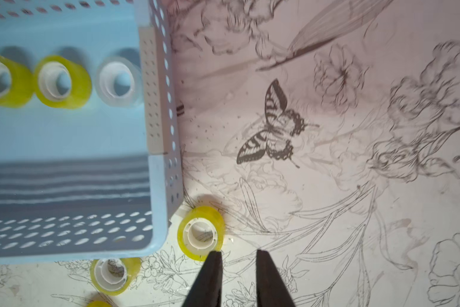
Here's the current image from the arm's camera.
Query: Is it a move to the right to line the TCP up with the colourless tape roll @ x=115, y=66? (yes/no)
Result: no
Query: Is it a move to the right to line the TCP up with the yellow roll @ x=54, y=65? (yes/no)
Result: no
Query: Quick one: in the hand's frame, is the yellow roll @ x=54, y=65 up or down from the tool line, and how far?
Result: up 7 cm
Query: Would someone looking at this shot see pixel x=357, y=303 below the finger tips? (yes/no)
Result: yes
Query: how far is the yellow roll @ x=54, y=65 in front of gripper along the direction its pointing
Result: around 15 cm
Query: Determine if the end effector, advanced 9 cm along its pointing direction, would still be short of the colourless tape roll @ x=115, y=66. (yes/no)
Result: yes
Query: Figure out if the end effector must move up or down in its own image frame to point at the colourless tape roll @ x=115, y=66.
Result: up
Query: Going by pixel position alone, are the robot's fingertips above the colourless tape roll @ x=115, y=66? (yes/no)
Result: no
